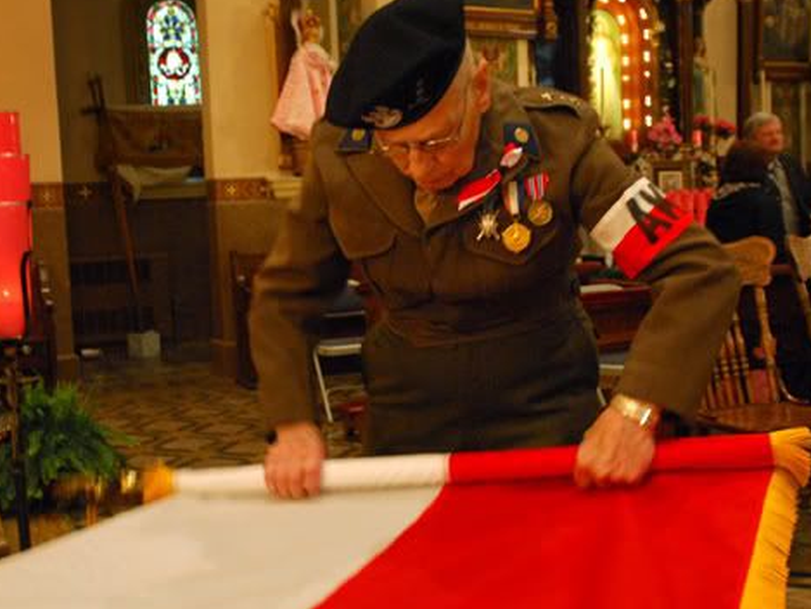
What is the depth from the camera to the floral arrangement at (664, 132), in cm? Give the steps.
Edges: (664, 112), (664, 156)
Physical size across the line of sight ≈ 32.2 cm
Apparent size = 156 - 112 = 44 px
Focal length ≈ 1150 px
Depth = focal length × physical size / apparent size = 1150 × 32.2 / 44 = 841.6 cm
